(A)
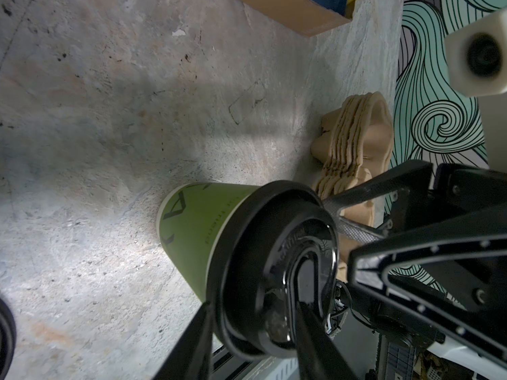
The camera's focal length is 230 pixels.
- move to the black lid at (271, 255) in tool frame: right 0.3 inches / up 0.8 inches / forward 0.4 inches
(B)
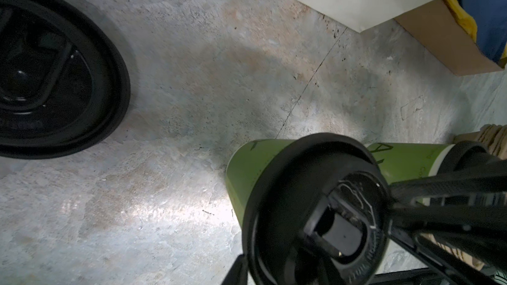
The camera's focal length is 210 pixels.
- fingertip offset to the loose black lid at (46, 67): left 4.9 inches / up 2.9 inches / forward 2.3 inches
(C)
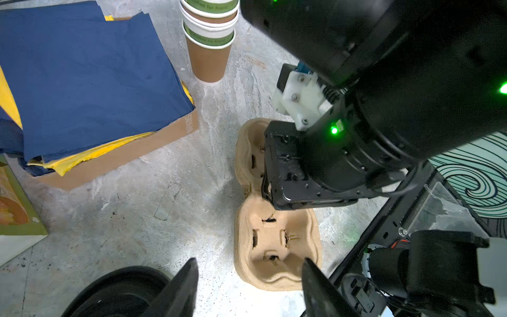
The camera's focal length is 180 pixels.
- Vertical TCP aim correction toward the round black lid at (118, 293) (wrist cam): down
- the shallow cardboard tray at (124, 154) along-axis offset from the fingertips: 6.6 inches
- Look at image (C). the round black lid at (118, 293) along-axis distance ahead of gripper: 0.6 inches
